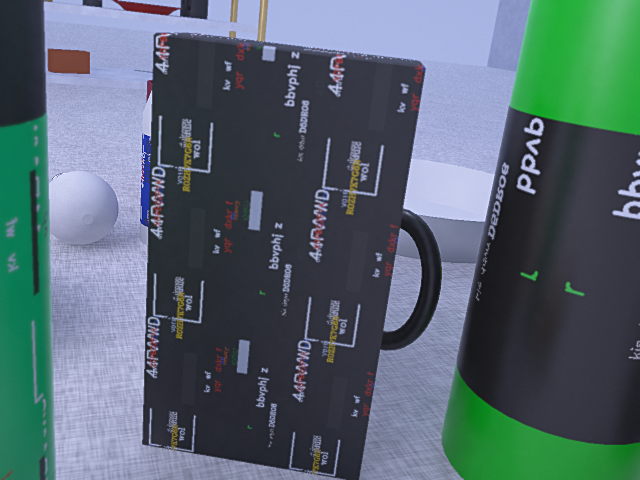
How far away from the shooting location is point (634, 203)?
20.9cm

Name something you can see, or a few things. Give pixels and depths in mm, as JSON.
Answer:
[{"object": "box", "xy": [271, 246], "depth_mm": 234}]

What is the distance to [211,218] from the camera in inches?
9.18

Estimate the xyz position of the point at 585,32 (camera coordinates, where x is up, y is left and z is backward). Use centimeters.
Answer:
(6.8, -8.7, -20.7)

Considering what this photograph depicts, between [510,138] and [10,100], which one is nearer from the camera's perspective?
[10,100]

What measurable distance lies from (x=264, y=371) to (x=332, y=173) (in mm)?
85

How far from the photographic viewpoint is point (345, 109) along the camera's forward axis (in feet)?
0.707

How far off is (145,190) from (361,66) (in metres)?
0.309

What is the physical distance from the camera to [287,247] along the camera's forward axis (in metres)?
0.233

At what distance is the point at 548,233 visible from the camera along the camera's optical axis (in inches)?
8.89

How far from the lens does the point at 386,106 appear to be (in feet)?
0.701

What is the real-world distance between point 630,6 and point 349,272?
126 millimetres

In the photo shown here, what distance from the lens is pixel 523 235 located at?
0.234 metres

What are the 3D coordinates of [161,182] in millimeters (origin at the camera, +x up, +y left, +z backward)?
(21, 58, -231)

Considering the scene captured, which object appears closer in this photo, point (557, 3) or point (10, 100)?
point (10, 100)

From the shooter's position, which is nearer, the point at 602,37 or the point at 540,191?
the point at 602,37

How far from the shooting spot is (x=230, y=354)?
0.250m
